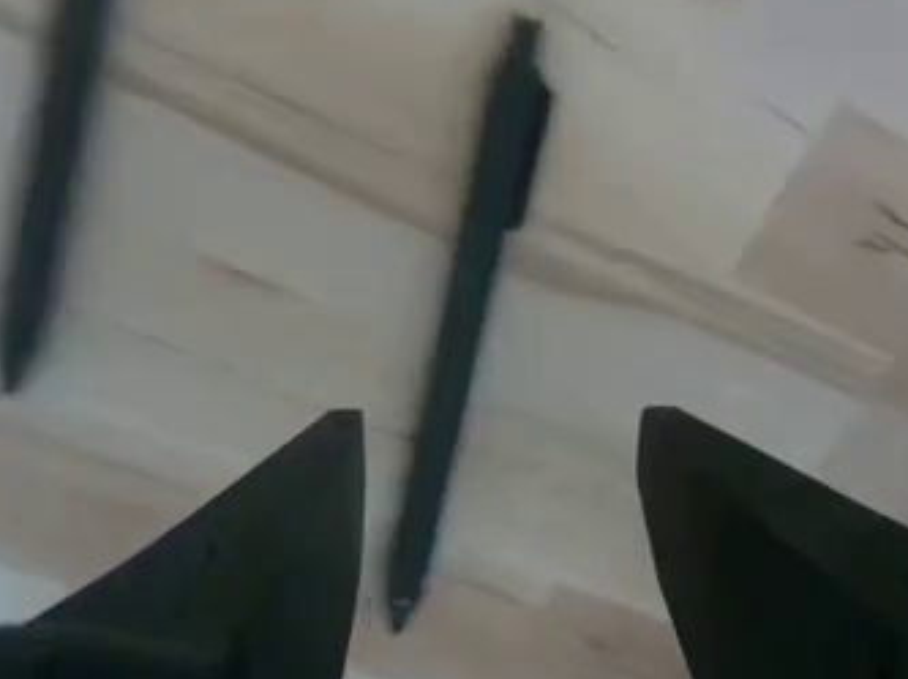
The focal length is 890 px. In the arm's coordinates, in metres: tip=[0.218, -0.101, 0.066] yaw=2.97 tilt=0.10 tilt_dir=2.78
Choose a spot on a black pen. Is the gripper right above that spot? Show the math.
Black pen: at (513, 118)
Going straight down, the gripper lands at: (429, 229)
Error right in the image: about 0.017 m
Error up in the image: about 0.022 m
Image right, in the arm's axes = (cos(yaw), sin(yaw)) = (cos(2.97), sin(2.97)) = (-0.985, 0.171)
Image up, in the arm's axes = (-sin(yaw), cos(yaw)) = (-0.171, -0.985)
Move = error right * image right + error up * image up = 0.017 * (-0.985, 0.171) + 0.022 * (-0.171, -0.985) = (-0.021, -0.019) m
Goal = tip + move = (0.218, -0.101) + (-0.021, -0.019) = (0.197, -0.120) m
Length of the move = sqrt((-0.021)^2 + (-0.019)^2) = 0.028 m
Lined up (within 0.02 m)? 0.028 >= 0.02, so no
